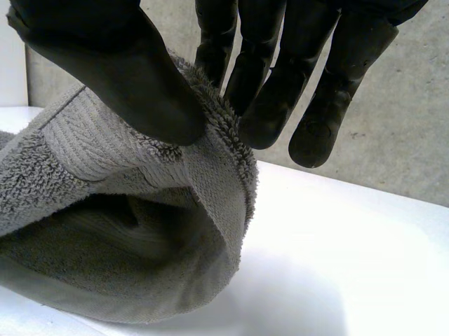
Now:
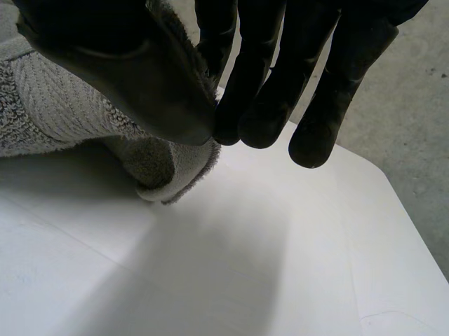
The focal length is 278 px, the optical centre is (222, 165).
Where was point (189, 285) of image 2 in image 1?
out of view
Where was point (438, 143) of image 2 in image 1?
out of view
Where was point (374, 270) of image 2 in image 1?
out of view
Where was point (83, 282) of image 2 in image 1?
out of view
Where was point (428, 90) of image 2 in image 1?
out of view
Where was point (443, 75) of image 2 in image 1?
out of view
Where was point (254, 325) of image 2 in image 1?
out of view
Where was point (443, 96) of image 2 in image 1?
out of view
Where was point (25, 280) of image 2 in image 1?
out of view
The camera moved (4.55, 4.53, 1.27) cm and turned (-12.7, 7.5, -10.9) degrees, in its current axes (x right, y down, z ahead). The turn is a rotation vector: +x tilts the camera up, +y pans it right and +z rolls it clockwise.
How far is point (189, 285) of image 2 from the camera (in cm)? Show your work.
Same point in image 1: out of view, so can't triangulate
Estimated depth ≈ 17.0 cm
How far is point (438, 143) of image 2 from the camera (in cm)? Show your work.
Same point in image 1: out of view, so can't triangulate
Estimated depth ≈ 57.7 cm
